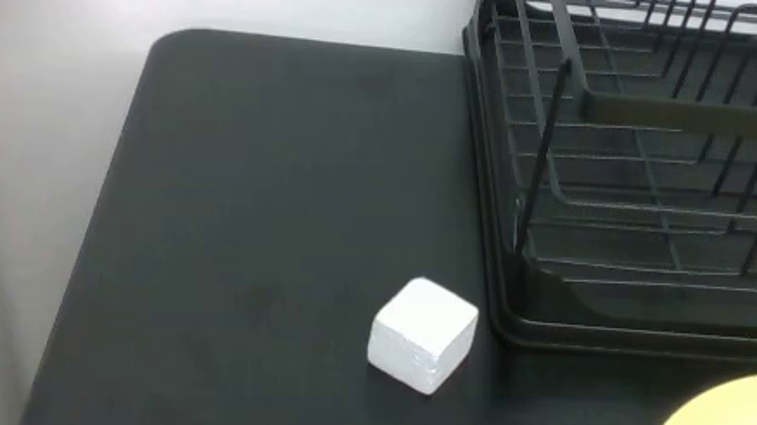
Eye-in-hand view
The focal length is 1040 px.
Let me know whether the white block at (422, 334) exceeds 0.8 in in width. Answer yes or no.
Yes
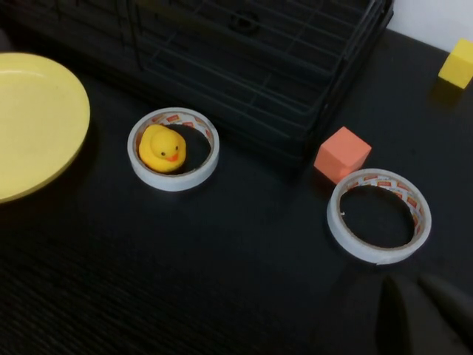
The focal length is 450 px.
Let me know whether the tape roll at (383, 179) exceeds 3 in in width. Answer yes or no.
Yes
